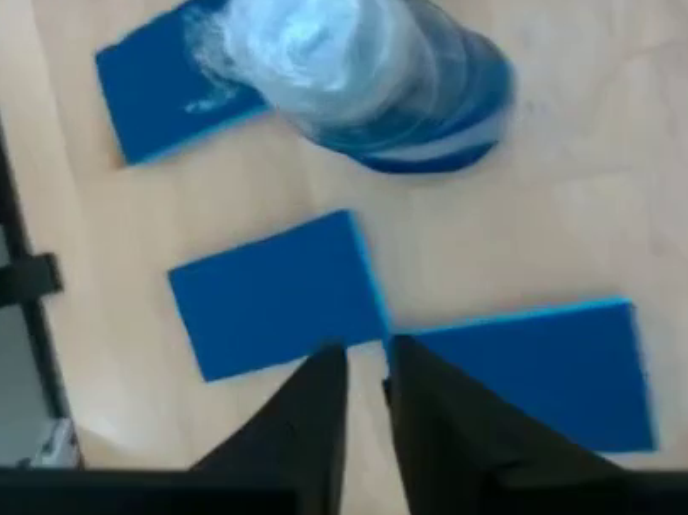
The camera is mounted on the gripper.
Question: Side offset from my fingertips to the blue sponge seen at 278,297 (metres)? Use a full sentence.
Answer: Relative to the jaws, the side-to-side position of the blue sponge seen at 278,297 is 0.026 m left.

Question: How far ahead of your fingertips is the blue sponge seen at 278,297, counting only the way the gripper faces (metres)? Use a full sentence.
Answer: Along the gripper's pointing direction, the blue sponge seen at 278,297 lies ahead of the fingertips by 0.149 m.

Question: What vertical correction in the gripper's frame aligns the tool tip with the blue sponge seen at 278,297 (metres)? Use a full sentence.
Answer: The up/down offset of the blue sponge seen at 278,297 from the tool axis, in the gripper's own frame, is 0.054 m down.

